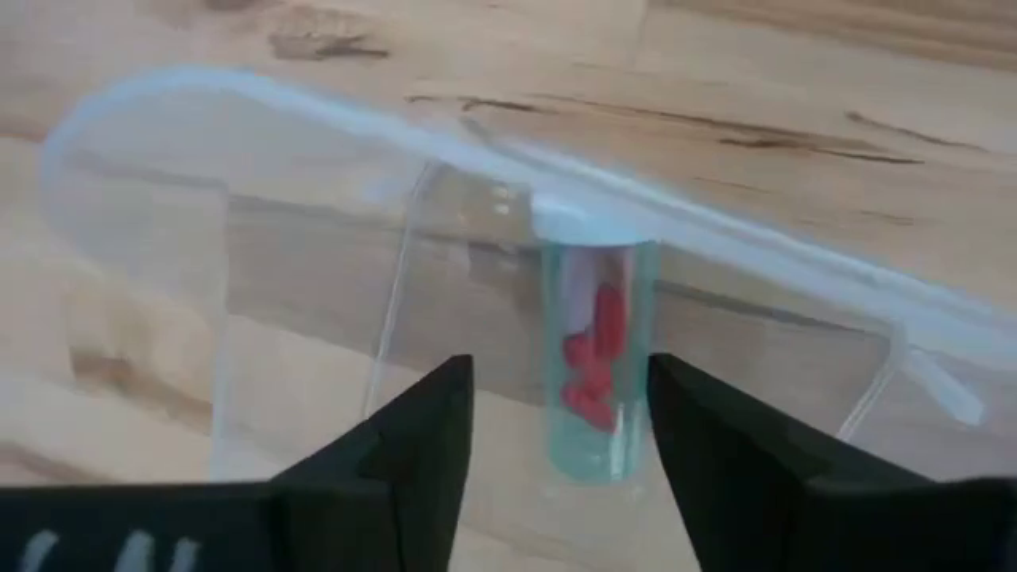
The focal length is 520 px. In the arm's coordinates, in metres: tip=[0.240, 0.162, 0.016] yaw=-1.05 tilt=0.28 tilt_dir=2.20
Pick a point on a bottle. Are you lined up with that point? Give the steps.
Bottle: pixel (599, 369)
Spot straight below the gripper: (581, 342)
Offset right in the image ≈ 0.005 m
Offset up in the image ≈ -0.007 m
Image right, in the arm's axes = (cos(yaw), sin(yaw)) = (cos(-1.05), sin(-1.05)) = (0.498, -0.867)
Image up, in the arm's axes = (-sin(yaw), cos(yaw)) = (0.867, 0.498)
Move = offset right × image right + offset up × image up = 0.005 × (0.498, -0.867) + (-0.007) × (0.867, 0.498) = (-0.004, -0.008) m
Target = tip + move = (0.240, 0.162) + (-0.004, -0.008) = (0.236, 0.154) m
Distance to move = √((-0.004)² + (-0.008)²) = 0.009 m
Lined up (within 0.02 m)? 0.009 < 0.02, so yes
